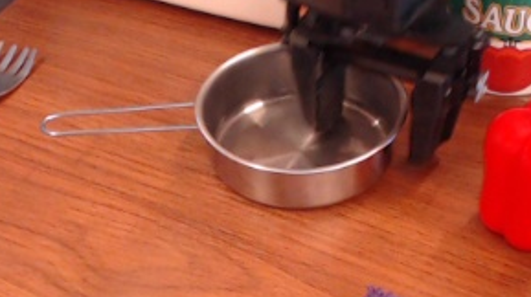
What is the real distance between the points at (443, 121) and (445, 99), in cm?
1.2
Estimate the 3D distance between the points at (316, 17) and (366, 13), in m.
0.04
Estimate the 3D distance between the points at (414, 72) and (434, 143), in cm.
3.3
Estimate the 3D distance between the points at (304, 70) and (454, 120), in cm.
7.3
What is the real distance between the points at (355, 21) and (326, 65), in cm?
3.9
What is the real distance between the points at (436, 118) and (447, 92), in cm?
1.4
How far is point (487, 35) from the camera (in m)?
0.47
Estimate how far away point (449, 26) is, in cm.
47.8
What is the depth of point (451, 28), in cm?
47.6
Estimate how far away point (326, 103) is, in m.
0.53
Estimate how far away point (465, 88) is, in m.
0.48
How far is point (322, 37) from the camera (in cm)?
51.0
